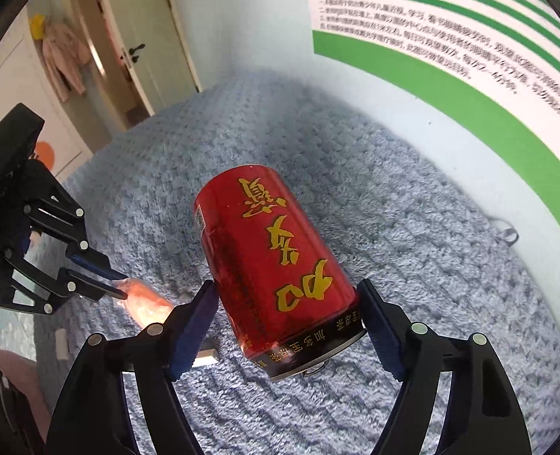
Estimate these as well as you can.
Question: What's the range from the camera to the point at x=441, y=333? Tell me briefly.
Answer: Approximately 14.1 cm.

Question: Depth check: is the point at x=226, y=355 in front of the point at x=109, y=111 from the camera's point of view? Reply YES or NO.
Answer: YES

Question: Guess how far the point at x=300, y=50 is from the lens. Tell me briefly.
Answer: Looks like 36.7 cm.

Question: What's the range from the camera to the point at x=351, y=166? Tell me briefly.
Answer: Somewhere near 25.4 cm.

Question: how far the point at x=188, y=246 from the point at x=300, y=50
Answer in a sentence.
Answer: The distance is about 43.1 cm.

